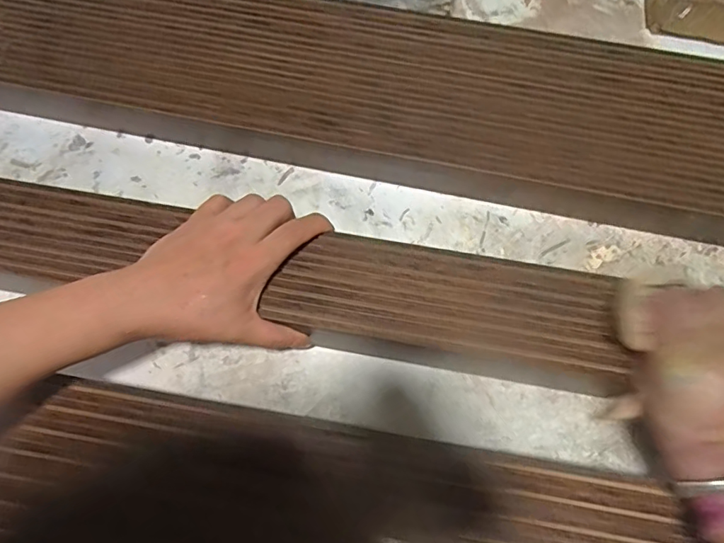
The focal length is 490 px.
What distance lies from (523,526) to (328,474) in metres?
0.125

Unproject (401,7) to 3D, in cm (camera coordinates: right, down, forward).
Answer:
(3.6, -23.5, 44.5)

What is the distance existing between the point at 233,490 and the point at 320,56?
356 mm

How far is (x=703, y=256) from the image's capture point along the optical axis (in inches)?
16.03

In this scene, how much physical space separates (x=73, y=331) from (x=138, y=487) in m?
0.109

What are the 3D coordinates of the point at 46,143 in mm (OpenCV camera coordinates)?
(-299, -121, 478)

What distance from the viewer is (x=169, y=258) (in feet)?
1.102

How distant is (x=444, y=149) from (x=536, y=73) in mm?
108

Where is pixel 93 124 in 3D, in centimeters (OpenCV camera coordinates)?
(-25.6, -13.9, 48.1)

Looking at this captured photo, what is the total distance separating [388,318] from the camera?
35.1 cm

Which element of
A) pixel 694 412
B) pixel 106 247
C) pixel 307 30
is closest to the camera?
pixel 694 412

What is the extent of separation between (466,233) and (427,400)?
0.145 meters

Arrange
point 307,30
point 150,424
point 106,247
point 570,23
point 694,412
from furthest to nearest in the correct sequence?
point 570,23 → point 307,30 → point 106,247 → point 150,424 → point 694,412

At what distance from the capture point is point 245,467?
0.320m

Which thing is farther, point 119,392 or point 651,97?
point 651,97

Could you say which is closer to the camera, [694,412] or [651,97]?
[694,412]

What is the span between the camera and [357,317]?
35.2cm

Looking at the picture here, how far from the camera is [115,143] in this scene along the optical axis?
474 millimetres

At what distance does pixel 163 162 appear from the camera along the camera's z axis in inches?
18.30

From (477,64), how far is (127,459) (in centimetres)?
40.6

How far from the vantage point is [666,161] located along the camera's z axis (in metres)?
0.389

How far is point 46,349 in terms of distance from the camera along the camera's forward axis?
0.288 meters

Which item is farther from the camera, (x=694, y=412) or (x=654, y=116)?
(x=654, y=116)
